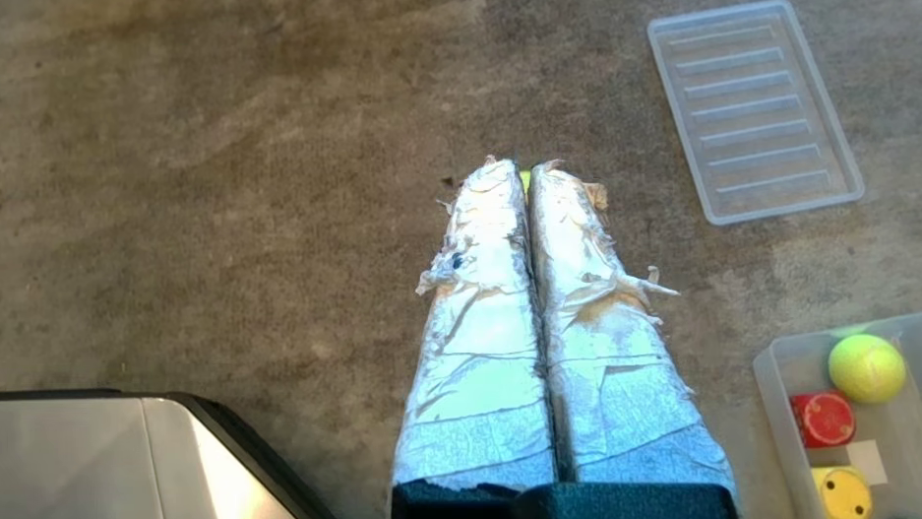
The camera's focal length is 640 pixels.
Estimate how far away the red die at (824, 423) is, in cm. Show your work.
True span ≈ 5.1 cm
Opposite edges: (821, 392), (828, 447)
Span in the image = √((828 − 821)² + (447 − 392)²) = 55 px
Depth = focal length × true span ÷ span in the image = 640 × 5.1 ÷ 55 = 59.3 cm
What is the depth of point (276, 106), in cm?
80.1
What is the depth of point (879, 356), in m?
0.623
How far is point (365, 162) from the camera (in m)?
0.772
